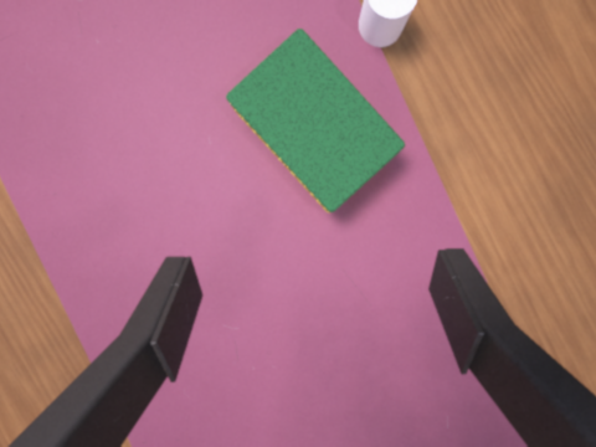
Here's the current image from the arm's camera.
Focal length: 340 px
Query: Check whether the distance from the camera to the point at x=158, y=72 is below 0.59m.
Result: Yep.
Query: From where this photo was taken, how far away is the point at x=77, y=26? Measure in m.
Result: Approx. 0.241m.
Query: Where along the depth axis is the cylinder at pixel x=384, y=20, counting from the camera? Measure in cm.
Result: Approx. 20.3cm.
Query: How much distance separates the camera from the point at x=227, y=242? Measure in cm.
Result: Approx. 24.1cm.
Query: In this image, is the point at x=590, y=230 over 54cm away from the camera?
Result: Nope.
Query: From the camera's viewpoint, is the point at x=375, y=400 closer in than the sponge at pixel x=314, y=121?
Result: Nope.
